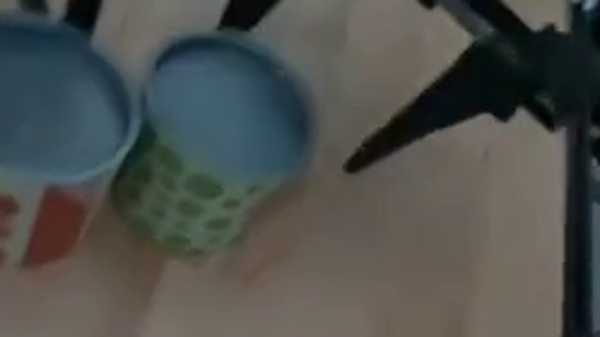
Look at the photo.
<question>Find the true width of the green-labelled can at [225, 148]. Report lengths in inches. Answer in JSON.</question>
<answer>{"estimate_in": 2.1}</answer>
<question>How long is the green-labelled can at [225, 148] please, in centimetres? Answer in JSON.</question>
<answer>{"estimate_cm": 8.4}</answer>
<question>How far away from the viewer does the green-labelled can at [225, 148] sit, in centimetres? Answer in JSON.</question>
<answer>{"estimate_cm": 27.2}</answer>
